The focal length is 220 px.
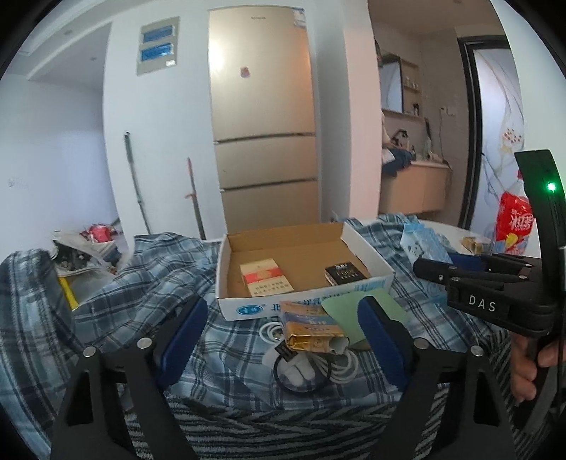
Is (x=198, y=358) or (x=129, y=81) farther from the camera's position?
(x=129, y=81)

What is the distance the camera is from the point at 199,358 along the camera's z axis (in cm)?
19.0

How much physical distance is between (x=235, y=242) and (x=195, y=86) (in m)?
1.423

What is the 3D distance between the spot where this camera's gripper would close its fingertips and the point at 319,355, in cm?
11.2

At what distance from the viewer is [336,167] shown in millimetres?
1428

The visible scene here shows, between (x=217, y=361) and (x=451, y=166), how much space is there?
6.820 feet

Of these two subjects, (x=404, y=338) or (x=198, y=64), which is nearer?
(x=404, y=338)

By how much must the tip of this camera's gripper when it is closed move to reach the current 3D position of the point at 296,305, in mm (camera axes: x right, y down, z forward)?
(17, 44, 117)

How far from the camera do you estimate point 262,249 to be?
42.3cm

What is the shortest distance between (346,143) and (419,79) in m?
1.377

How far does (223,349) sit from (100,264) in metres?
0.291

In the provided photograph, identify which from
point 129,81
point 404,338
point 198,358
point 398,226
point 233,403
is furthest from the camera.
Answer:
point 129,81

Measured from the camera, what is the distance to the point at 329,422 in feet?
0.395

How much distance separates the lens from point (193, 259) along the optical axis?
40.6cm

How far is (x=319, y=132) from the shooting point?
5.067ft

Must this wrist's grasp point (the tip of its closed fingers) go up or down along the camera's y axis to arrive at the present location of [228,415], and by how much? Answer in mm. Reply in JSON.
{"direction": "down", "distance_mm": 114}

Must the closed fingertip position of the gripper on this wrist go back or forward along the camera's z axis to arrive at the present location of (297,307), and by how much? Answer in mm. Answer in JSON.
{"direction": "forward", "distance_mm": 112}

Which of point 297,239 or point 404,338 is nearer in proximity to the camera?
point 404,338

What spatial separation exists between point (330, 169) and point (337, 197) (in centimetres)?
21.9

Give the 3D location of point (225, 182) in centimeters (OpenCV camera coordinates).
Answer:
(-28.9, -28.6, 105.1)

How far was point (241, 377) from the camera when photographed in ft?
0.588

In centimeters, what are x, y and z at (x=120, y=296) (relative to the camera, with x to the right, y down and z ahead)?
(-23.2, 8.2, 23.8)

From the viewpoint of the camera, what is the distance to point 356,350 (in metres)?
0.208

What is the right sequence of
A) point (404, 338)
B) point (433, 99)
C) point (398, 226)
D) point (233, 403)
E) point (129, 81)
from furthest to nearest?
point (433, 99) → point (129, 81) → point (398, 226) → point (233, 403) → point (404, 338)

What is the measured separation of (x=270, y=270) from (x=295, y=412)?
0.210 m

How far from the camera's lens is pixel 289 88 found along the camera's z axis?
907 millimetres

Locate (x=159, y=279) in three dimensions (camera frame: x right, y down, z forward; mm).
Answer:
(-201, 66, 309)
